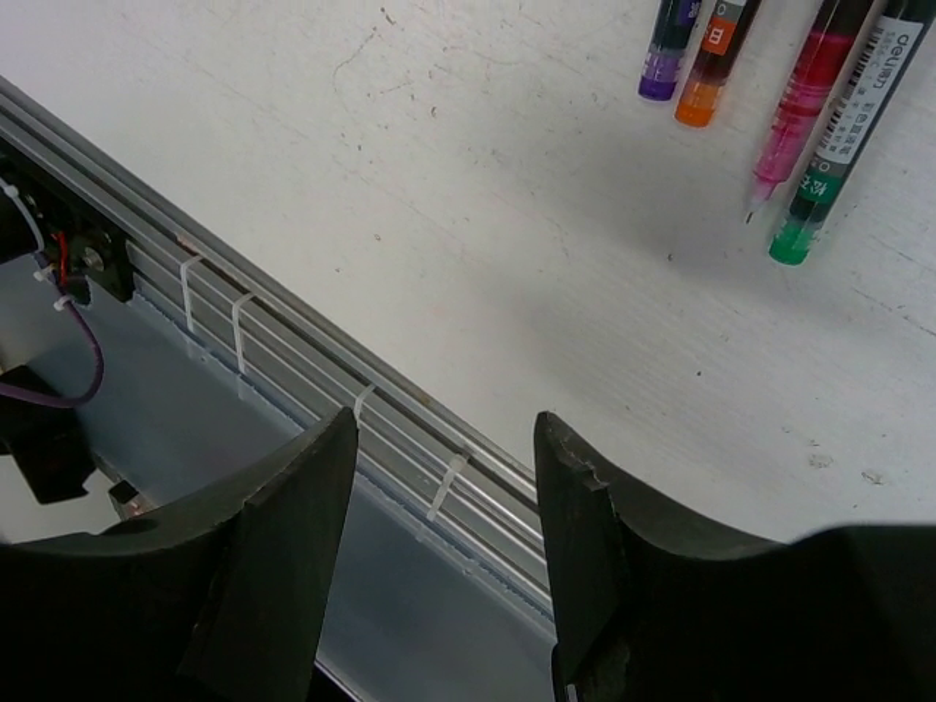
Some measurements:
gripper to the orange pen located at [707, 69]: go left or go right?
Right, I think.
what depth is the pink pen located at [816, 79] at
130 millimetres or so.
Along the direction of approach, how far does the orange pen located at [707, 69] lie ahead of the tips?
The orange pen located at [707, 69]: 64 millimetres.
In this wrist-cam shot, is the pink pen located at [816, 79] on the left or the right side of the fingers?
The pink pen located at [816, 79]? right.
